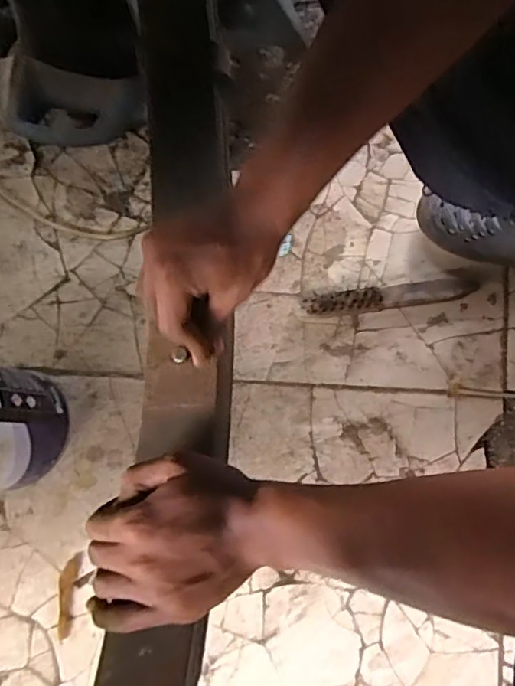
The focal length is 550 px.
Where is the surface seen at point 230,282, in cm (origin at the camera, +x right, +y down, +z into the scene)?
(-1.2, -4.6, 41.5)

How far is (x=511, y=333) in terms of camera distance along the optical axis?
2.037ft

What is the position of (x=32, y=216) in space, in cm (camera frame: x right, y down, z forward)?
(-28.0, -17.4, 82.5)

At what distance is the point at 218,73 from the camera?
492mm

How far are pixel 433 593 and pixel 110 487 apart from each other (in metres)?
0.537

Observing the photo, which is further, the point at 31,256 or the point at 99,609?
the point at 31,256

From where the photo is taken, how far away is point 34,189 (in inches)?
32.83

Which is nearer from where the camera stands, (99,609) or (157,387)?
(99,609)

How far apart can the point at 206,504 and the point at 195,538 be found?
0.022 m

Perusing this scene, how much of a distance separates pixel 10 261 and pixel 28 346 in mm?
122

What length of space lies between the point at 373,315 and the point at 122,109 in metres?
0.443

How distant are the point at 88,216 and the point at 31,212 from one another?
0.072 m

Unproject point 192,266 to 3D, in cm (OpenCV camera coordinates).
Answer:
(-3.7, -5.4, 39.8)

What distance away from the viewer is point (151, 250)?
406 millimetres

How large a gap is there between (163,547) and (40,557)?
0.411m

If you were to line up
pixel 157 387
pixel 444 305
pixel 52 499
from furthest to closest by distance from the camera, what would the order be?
pixel 52 499
pixel 444 305
pixel 157 387

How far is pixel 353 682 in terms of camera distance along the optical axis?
0.621 metres

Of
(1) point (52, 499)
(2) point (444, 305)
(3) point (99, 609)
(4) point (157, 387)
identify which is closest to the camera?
(3) point (99, 609)

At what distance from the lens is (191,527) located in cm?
39.8

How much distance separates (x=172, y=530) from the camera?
39.5 cm

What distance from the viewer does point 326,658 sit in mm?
637

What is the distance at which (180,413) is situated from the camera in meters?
0.473

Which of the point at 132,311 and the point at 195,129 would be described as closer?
the point at 195,129
